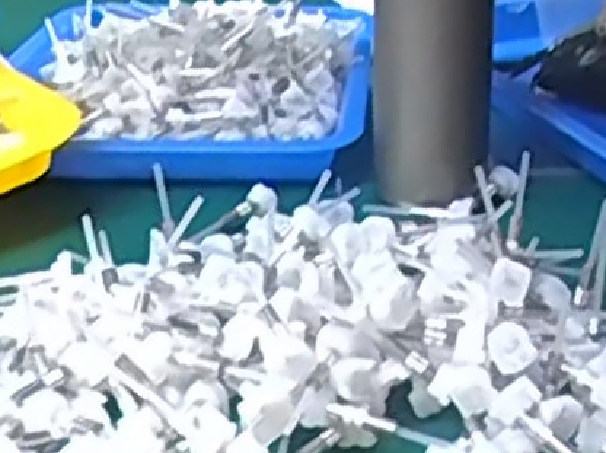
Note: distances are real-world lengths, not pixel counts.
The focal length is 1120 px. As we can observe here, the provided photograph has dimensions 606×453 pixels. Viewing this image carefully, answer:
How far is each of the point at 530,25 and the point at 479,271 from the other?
0.44m

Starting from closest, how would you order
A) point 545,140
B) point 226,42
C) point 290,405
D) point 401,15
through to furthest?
point 290,405 → point 401,15 → point 545,140 → point 226,42

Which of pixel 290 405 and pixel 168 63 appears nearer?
pixel 290 405

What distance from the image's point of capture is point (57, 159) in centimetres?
64.3

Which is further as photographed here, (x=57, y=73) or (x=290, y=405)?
(x=57, y=73)

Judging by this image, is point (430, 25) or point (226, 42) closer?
point (430, 25)

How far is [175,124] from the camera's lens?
2.300ft

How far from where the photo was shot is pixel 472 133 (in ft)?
2.04

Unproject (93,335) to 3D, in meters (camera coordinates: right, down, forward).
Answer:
(-0.085, 0.045, 0.467)

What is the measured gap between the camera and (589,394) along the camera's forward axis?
16.93 inches

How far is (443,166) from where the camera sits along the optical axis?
624 mm

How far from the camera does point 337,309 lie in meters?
0.45

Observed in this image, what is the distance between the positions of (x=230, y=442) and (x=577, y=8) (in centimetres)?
51.7

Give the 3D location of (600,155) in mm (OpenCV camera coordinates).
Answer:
(167, -40, 614)

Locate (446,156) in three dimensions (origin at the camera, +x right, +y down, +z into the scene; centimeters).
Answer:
(8.1, -3.9, 62.5)

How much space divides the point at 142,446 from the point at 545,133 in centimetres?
35.1

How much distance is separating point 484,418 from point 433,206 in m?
0.21

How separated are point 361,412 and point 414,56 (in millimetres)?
247

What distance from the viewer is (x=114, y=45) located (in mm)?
743

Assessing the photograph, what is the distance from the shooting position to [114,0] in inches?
36.12

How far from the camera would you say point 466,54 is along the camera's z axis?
2.000 feet

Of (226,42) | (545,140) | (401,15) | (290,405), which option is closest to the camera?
(290,405)

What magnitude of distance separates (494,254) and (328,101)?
0.798 feet
